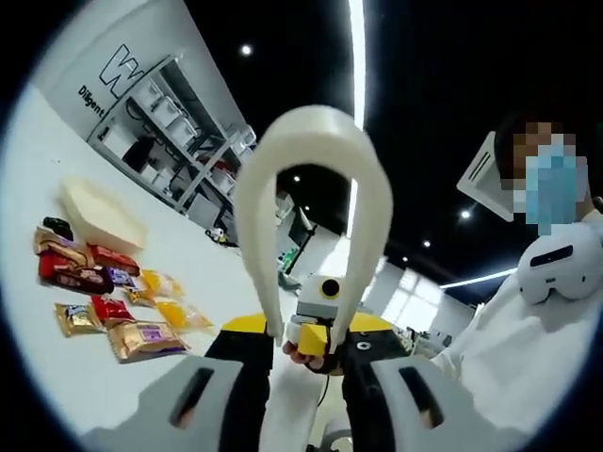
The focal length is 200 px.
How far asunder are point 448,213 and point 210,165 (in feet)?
12.567

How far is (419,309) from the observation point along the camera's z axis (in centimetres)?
449.8

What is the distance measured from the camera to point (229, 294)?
0.435 metres

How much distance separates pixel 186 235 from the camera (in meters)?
0.692

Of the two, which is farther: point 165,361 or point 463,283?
point 463,283

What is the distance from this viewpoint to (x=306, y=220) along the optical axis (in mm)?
2362

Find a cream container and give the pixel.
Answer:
(99, 218)

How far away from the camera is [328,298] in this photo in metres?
0.240

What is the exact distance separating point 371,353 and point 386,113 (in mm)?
2625

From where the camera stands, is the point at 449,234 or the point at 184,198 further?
the point at 449,234

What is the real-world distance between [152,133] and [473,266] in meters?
6.582

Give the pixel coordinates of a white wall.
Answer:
(113, 56)

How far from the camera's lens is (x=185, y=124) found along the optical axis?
5.686 ft

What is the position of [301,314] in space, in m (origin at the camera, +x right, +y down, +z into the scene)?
(-0.005, 0.112, 0.234)

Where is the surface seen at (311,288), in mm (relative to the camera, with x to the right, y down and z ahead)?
(7, 81, 246)

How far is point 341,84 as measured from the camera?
2028 millimetres

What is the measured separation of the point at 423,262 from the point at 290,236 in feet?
14.052

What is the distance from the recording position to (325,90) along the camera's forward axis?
7.331ft

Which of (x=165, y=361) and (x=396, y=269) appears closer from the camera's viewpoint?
(x=165, y=361)

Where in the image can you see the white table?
(38, 377)
